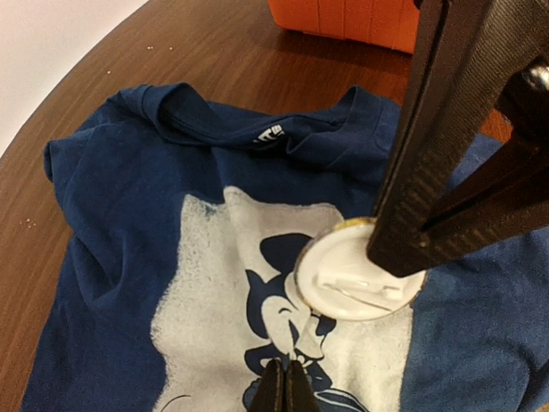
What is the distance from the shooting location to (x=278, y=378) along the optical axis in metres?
0.08

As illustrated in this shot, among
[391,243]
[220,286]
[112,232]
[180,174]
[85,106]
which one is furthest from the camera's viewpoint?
[85,106]

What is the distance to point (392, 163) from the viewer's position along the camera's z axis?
2.91 inches

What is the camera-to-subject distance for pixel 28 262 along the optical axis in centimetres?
19.2

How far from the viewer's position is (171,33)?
33.2 cm

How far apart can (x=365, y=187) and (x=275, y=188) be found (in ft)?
0.18

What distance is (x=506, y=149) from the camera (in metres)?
0.07

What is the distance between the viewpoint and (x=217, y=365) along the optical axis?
11.2 cm

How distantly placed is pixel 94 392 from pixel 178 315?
0.09 meters

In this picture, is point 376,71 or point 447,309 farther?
point 376,71

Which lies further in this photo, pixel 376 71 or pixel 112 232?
pixel 376 71

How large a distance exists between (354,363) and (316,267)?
0.08 meters

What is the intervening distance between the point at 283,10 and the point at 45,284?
0.33 m

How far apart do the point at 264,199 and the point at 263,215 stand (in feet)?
0.09

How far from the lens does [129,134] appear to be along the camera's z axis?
20.2 centimetres

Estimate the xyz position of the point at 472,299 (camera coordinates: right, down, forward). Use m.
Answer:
(0.112, 0.052, 0.138)

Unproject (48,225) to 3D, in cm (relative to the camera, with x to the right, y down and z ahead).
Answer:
(-19.3, 1.4, 20.7)

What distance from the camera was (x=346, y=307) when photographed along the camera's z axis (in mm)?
95

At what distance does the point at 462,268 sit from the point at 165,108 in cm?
22.0

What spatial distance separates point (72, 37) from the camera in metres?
0.34

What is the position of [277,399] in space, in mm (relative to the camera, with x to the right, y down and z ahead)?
(1, 50, 67)

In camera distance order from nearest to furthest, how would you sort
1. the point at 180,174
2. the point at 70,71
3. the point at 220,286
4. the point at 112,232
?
the point at 220,286 < the point at 112,232 < the point at 180,174 < the point at 70,71

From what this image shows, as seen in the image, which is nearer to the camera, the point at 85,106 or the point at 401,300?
the point at 401,300
